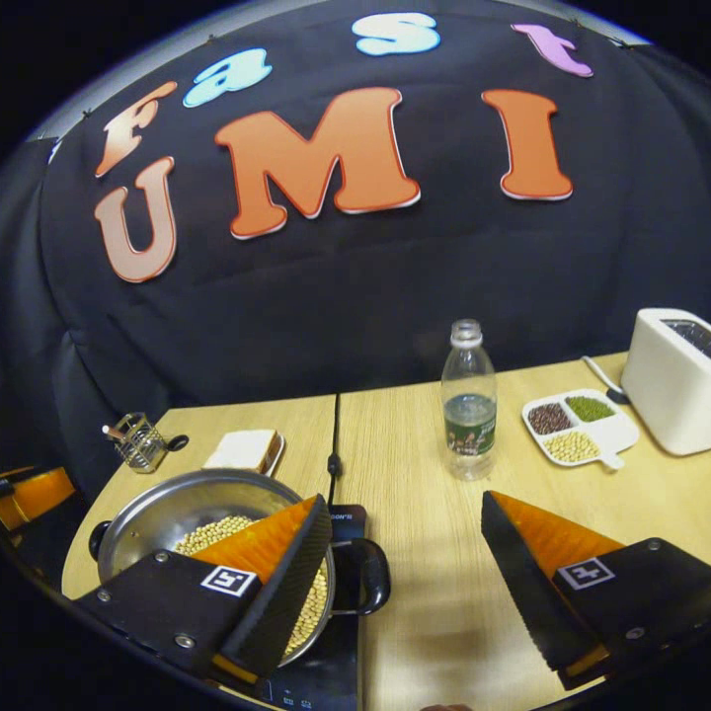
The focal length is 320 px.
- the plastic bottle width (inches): 2.2
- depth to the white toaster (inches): 12.1
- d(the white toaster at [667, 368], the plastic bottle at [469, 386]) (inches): 11.4
